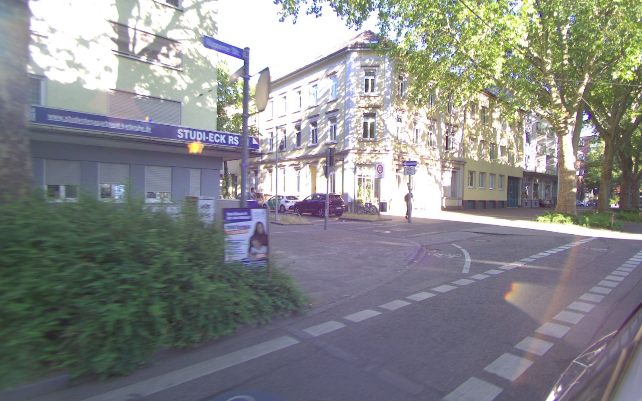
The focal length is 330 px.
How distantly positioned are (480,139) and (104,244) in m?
38.5

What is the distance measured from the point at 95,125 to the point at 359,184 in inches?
732

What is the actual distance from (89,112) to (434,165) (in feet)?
86.4

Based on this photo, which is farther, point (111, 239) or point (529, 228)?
point (529, 228)

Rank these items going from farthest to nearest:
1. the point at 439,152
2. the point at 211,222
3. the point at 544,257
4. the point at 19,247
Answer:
the point at 439,152 > the point at 544,257 > the point at 211,222 > the point at 19,247

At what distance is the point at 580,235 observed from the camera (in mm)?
13628

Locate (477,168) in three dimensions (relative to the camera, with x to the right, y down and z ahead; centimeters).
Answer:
(1712, -290, 3538)

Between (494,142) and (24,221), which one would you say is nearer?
(24,221)

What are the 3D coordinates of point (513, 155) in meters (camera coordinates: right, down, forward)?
(25.15, -5.09, 42.34)

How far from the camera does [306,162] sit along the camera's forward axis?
99.9ft

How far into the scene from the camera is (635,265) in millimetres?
7641

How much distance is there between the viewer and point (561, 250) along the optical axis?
9.82 meters

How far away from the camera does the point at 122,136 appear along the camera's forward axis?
42.6ft

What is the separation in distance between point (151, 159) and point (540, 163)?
177 feet

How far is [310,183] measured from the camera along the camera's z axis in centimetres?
3052

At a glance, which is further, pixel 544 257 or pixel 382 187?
pixel 382 187

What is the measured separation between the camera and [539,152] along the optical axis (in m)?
49.5

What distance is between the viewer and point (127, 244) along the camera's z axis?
135 inches

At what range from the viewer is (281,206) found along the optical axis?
2703 centimetres

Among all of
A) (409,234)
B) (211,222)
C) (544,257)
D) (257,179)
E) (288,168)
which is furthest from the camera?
(257,179)

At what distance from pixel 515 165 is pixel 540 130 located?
11296mm

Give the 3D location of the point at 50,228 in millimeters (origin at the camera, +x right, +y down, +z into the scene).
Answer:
(-2573, 293, 3204)

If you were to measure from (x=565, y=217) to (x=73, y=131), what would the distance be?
85.3 ft
